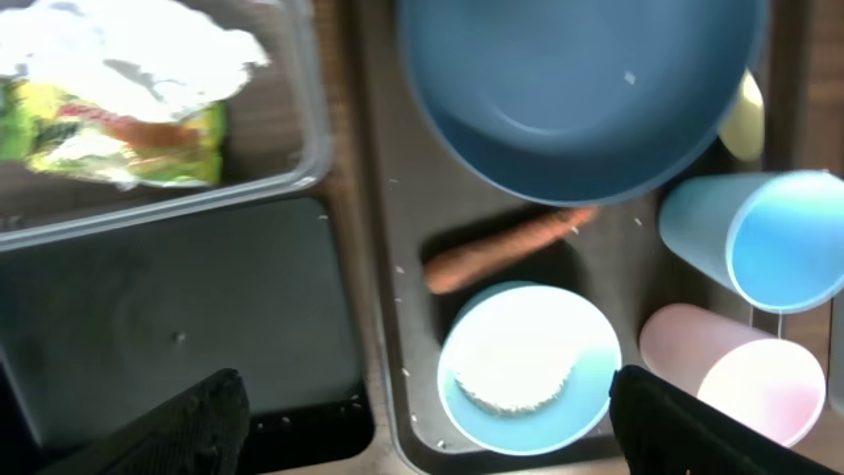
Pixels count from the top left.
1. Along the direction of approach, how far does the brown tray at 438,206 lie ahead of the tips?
20.6 cm.
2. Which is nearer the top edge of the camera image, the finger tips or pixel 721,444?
The finger tips.
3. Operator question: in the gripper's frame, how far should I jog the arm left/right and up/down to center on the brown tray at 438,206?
1.0 cm right; 3.9 cm down.
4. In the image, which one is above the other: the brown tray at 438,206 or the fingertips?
The brown tray at 438,206.
